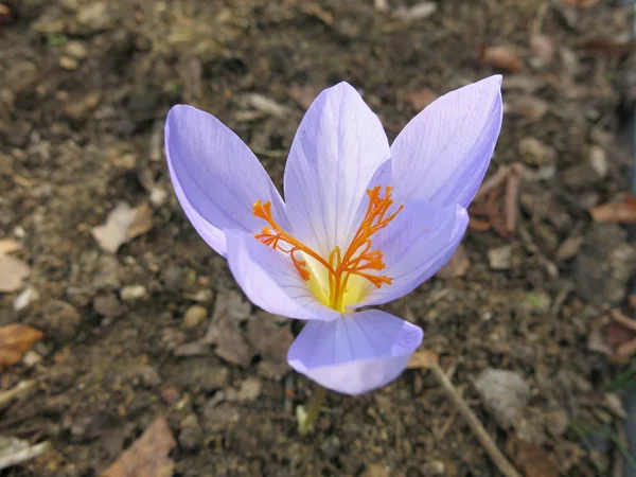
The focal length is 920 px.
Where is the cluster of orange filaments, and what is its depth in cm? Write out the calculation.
Pixel: (336, 258)
Endpoints: (258, 240), (380, 250)
Apparent size = √((380 - 258)² + (250 - 240)²) = 122 px
Physical size ≈ 2.5 cm
Distance = focal length · physical size / apparent size = 920 · 2.5 / 122 = 18.9 cm
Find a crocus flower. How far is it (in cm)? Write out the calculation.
Pixel: (340, 218)
Endpoints: (219, 253), (487, 168)
Apparent size = √((487 - 219)² + (253 - 168)²) = 281 px
Physical size ≈ 5.6 cm
Distance = focal length · physical size / apparent size = 920 · 5.6 / 281 = 18.3 cm
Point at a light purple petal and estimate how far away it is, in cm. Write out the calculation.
Pixel: (333, 168)
Endpoints: (316, 250), (350, 85)
Apparent size = √((350 - 316)² + (250 - 85)²) = 168 px
Physical size ≈ 3.5 cm
Distance = focal length · physical size / apparent size = 920 · 3.5 / 168 = 19.2 cm
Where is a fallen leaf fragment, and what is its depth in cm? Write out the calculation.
Pixel: (123, 226)
Endpoints: (98, 242), (151, 209)
Apparent size = √((151 - 98)² + (242 - 209)²) = 62 px
Physical size ≈ 1.7 cm
Distance = focal length · physical size / apparent size = 920 · 1.7 / 62 = 25.2 cm
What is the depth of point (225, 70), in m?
0.280
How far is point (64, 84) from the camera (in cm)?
27.4
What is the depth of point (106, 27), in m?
0.286
